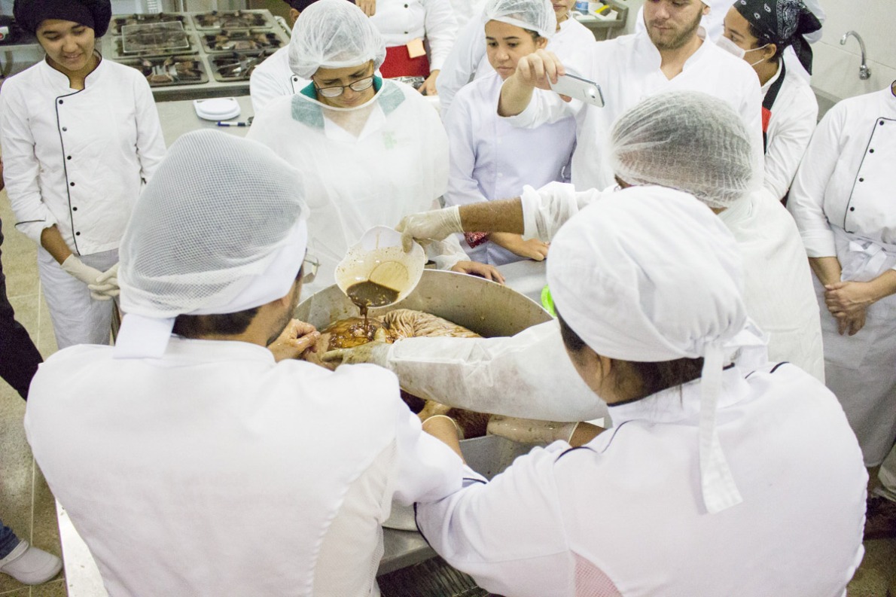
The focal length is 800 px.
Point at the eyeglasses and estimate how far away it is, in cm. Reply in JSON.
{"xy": [341, 88], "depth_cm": 169.7}
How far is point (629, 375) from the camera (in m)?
1.011
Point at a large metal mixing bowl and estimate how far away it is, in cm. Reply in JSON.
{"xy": [440, 302], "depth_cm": 157.0}
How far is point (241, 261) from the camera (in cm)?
95.1
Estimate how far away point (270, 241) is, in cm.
97.2
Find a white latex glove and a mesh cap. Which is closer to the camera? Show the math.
White latex glove: pixel (429, 226), depth ≈ 151.5 cm
Mesh cap: pixel (212, 233), depth ≈ 94.0 cm
Compare the depths: 94.0 < 151.5
Closer: mesh cap
